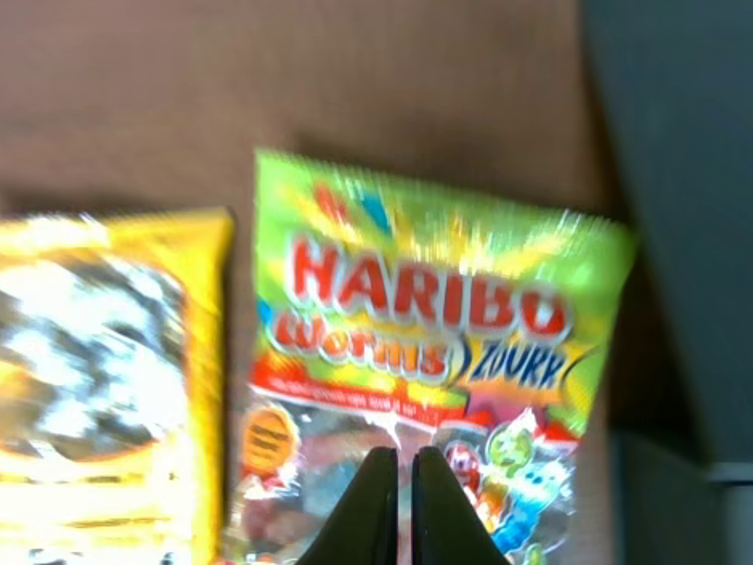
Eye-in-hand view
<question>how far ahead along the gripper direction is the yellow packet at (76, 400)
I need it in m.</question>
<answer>To be level with the yellow packet at (76, 400), the gripper must still advance 0.075 m.</answer>
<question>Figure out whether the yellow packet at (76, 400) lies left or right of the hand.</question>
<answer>The lateral correction needed for the yellow packet at (76, 400) is to the left.</answer>
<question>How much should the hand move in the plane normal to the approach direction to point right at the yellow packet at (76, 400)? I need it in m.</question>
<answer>To line the gripper up with the yellow packet at (76, 400) in its own frame, it should move 0.113 m left and 0.042 m down.</answer>
